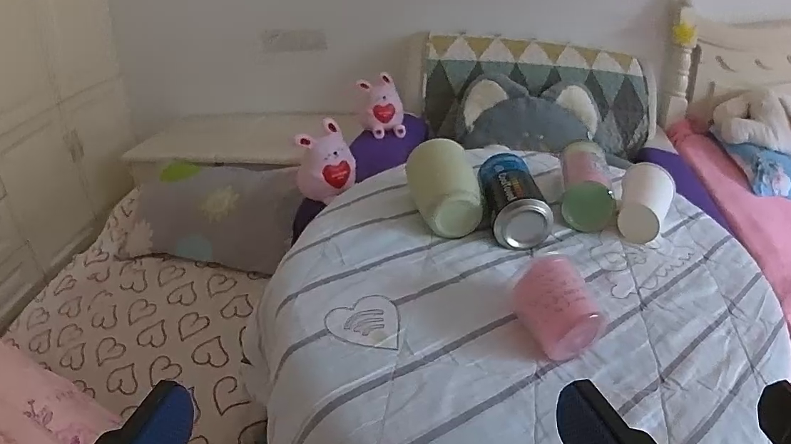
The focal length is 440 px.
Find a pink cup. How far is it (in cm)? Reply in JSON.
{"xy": [553, 304], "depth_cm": 31.4}
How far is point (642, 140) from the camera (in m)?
1.04
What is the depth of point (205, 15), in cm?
147.6
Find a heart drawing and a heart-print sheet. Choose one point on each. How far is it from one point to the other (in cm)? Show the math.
Heart drawing: at (367, 323), depth: about 37.0 cm
Heart-print sheet: at (114, 327), depth: about 100.2 cm
Difference in the image plane: about 68.2 cm
Depth difference = 100.2 - 37.0 = 63.2 cm
Total distance = sqrt(difference in the image plane^2 + depth difference^2) = sqrt(68.2^2 + 63.2^2) = 93.0 cm
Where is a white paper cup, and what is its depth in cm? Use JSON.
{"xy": [649, 185], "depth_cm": 43.1}
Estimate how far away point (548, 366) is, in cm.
32.1
